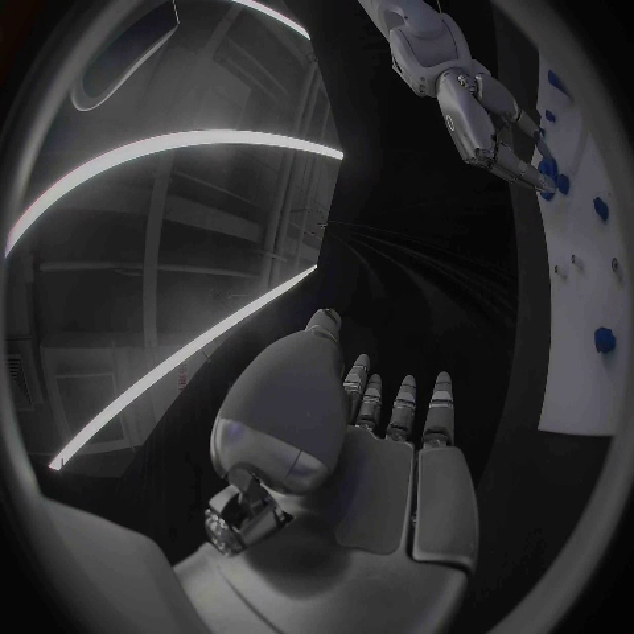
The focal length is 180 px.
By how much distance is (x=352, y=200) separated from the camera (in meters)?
1.317

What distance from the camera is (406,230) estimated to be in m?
1.052

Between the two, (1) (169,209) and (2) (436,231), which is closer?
(2) (436,231)

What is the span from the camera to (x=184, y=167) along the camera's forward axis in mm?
1386

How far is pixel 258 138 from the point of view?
1130 millimetres

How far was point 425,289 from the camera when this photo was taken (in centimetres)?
78.1

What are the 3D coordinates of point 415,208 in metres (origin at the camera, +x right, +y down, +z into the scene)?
(0.602, -0.556, 0.977)

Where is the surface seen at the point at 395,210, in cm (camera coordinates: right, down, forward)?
(50.7, -57.6, 107.9)

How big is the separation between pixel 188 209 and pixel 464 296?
7.692 ft

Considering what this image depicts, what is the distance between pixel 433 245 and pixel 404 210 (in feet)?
0.893

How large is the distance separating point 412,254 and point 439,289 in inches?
10.10

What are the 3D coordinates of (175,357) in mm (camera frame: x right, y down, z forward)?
(-1100, 240, 1107)

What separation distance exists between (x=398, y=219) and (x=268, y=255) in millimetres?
1906

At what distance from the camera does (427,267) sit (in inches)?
32.75

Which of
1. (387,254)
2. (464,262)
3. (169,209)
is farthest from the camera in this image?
(169,209)

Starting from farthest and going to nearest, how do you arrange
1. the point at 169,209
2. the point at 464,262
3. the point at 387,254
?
the point at 169,209
the point at 387,254
the point at 464,262

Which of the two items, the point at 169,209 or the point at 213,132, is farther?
the point at 169,209

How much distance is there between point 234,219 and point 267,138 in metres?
1.034

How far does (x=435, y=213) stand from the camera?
88.9cm

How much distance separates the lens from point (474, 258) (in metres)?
0.750

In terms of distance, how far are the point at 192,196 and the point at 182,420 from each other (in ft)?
6.401

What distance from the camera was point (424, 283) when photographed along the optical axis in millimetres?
800

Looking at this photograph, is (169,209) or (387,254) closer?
(387,254)
